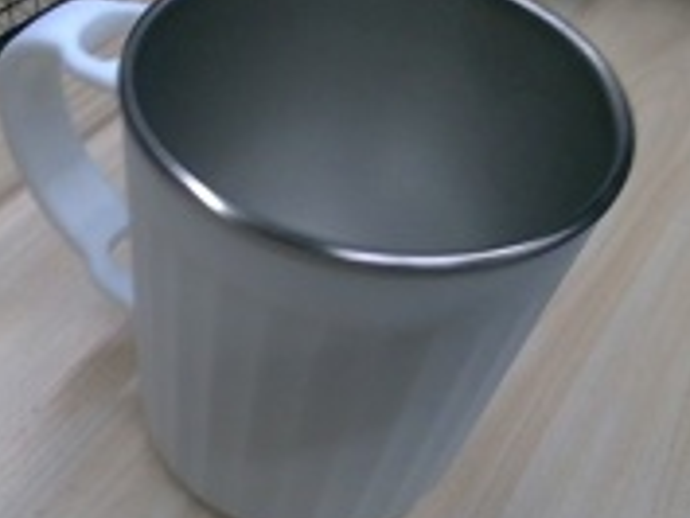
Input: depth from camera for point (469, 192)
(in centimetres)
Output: 18.3 centimetres
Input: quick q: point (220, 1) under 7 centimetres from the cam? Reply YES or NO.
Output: NO
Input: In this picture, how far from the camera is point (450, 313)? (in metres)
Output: 0.130 metres
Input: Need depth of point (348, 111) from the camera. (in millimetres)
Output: 189 millimetres
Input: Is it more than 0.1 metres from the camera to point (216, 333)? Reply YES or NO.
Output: YES
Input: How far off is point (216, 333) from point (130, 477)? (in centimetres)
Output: 7.5 centimetres
